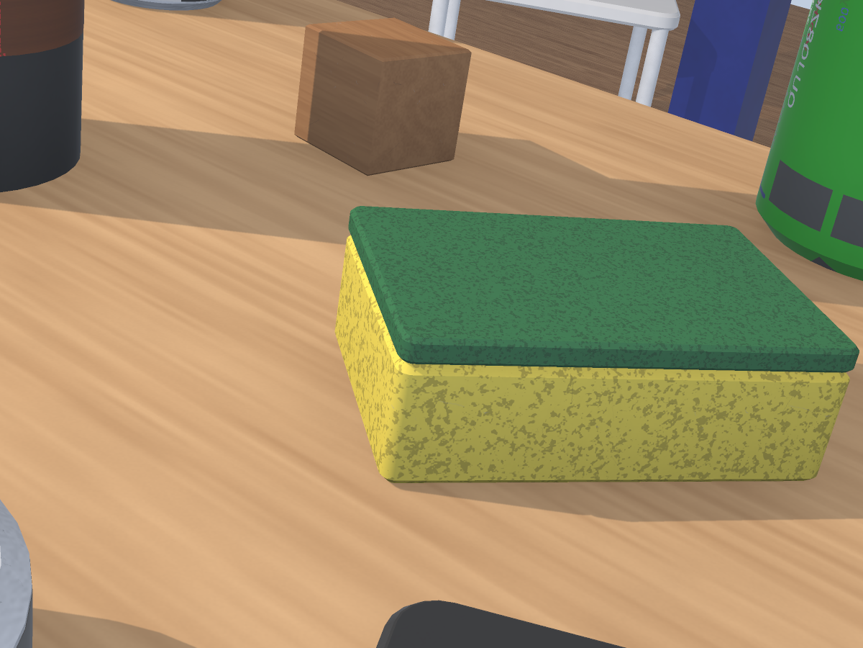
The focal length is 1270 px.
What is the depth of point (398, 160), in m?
0.424
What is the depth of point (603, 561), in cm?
25.1
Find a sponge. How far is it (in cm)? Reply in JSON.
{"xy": [582, 351], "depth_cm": 25.6}
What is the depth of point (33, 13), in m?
0.348
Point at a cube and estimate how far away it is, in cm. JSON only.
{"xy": [380, 94], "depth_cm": 40.6}
